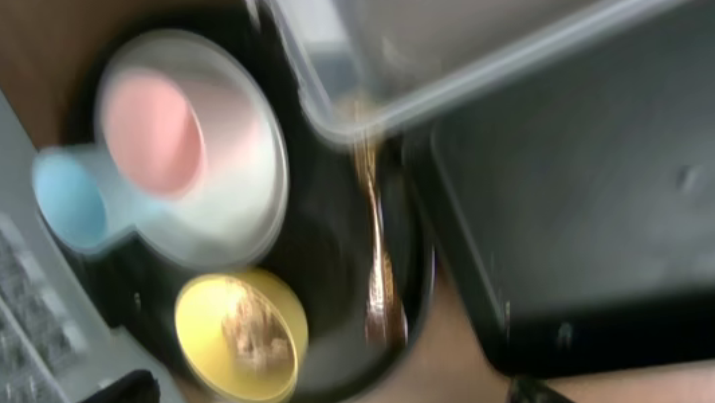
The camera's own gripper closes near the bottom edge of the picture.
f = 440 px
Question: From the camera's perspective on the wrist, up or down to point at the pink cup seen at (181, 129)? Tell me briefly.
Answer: The gripper should go up.

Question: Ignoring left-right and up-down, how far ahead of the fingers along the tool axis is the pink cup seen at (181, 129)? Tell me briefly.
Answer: Looks like 20.3cm.

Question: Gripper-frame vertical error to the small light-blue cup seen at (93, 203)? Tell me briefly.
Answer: It's 4.1cm down in the gripper's frame.

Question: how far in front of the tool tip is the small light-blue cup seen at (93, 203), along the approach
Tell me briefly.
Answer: Roughly 22.6cm ahead of the tips.

